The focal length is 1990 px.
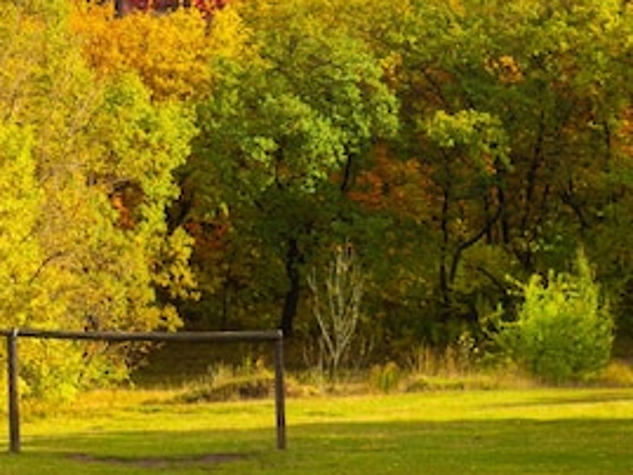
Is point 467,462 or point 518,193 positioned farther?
point 518,193

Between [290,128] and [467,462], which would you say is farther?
[290,128]

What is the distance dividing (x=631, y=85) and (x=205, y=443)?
34.4m

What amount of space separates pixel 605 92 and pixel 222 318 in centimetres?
1612

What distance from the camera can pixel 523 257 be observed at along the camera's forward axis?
6980 cm

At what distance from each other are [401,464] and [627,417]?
34.2 ft

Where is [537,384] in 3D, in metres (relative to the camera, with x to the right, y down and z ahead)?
(5.94, 3.95, 53.18)

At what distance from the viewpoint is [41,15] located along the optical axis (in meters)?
59.6

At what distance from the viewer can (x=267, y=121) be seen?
66.2 m

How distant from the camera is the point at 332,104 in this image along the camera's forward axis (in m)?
67.2

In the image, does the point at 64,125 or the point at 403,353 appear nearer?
the point at 64,125

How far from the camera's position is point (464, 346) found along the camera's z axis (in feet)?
188

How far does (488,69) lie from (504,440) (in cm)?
3553

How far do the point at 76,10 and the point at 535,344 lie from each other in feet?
80.5

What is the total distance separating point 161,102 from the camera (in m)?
66.2

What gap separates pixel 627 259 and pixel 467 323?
21.2ft

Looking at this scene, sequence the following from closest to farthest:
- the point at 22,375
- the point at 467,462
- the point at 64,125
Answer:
the point at 467,462 → the point at 22,375 → the point at 64,125

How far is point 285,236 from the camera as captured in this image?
6969 centimetres

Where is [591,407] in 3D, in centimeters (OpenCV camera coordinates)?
(609, 378, 4378)

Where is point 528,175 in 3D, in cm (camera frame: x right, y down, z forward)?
(751, -221, 7023)

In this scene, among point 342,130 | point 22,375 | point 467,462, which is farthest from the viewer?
point 342,130

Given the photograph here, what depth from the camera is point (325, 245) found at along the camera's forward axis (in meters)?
68.4

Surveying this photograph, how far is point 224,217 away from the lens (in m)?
70.3
